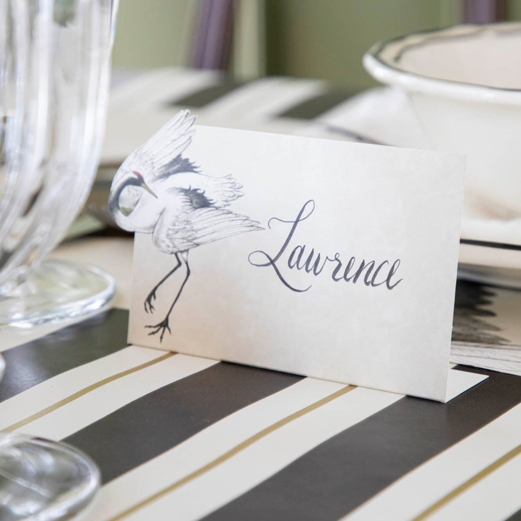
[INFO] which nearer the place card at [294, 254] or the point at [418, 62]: the place card at [294, 254]
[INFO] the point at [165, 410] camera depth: 27.3 centimetres
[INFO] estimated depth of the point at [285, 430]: 26.4 centimetres
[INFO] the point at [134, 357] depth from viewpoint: 30.0 centimetres
